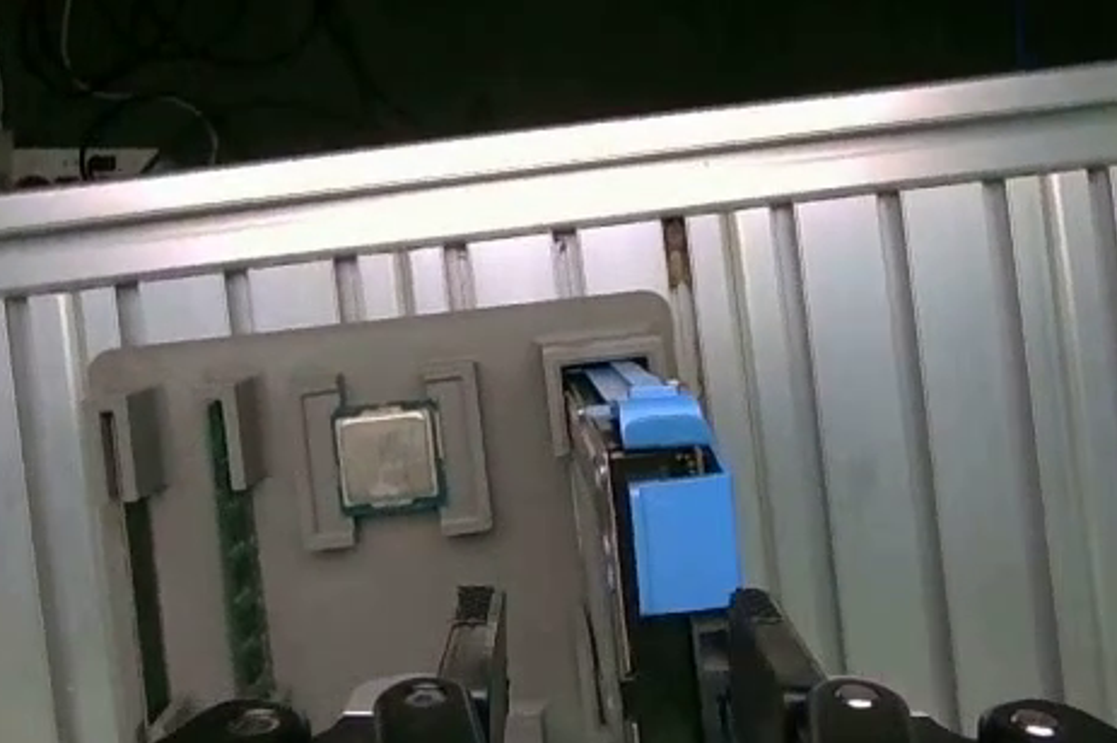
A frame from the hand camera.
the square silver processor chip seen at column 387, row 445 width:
34mm
